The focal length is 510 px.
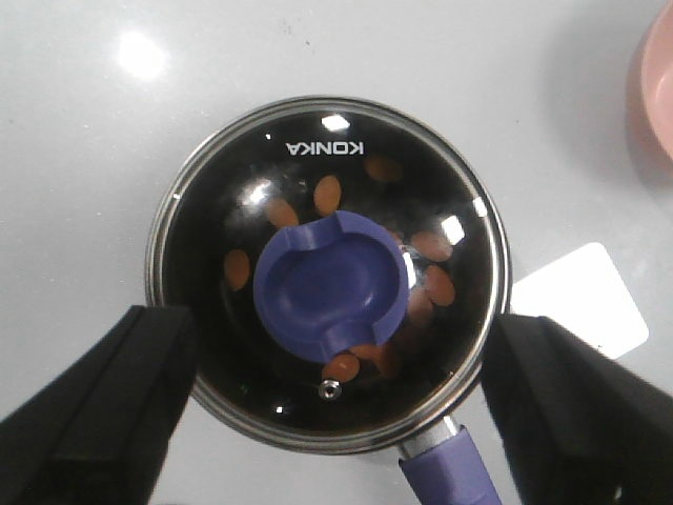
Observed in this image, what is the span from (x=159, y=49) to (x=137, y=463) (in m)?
0.312

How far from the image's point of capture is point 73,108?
0.335m

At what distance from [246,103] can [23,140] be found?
0.145 metres

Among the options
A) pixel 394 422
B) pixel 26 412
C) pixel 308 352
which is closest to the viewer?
pixel 26 412

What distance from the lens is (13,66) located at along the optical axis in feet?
1.098

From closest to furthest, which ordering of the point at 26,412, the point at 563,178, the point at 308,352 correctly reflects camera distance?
the point at 26,412, the point at 308,352, the point at 563,178

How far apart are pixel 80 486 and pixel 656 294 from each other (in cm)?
35.6

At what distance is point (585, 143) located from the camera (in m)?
0.331

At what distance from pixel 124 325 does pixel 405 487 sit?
0.291 m

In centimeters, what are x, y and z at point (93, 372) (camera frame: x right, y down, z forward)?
(-3.9, 2.3, 8.4)

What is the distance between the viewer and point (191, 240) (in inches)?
9.63

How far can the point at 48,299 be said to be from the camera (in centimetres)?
33.5

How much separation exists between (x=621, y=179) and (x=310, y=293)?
0.782ft

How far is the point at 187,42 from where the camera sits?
33.5 centimetres

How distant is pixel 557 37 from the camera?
0.331 m

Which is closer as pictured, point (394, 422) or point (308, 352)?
point (308, 352)

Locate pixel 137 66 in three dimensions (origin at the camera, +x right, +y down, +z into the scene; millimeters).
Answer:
(-129, -105, 335)

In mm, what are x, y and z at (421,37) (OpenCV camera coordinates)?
(54, -123, 334)

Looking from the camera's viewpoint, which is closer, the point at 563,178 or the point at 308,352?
the point at 308,352

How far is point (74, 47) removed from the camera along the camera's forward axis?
13.17 inches

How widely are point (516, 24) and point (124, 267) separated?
296mm

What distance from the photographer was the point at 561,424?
0.078 metres

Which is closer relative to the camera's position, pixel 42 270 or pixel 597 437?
pixel 597 437
